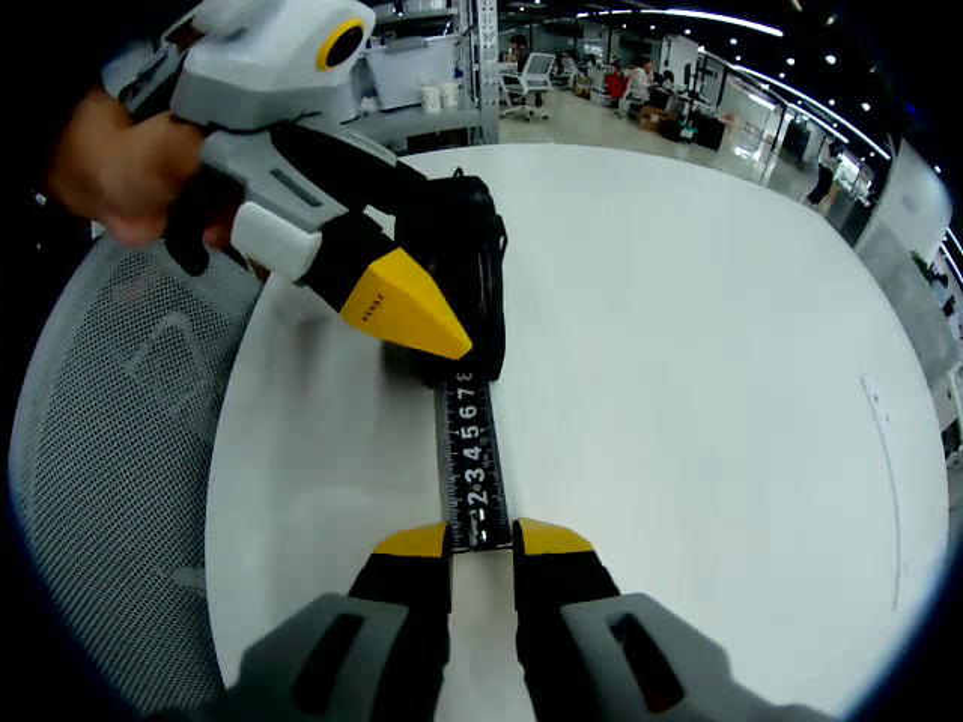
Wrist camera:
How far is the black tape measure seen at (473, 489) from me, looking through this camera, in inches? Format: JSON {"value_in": 4.8}
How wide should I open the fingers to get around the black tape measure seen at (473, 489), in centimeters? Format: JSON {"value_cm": 2.4}
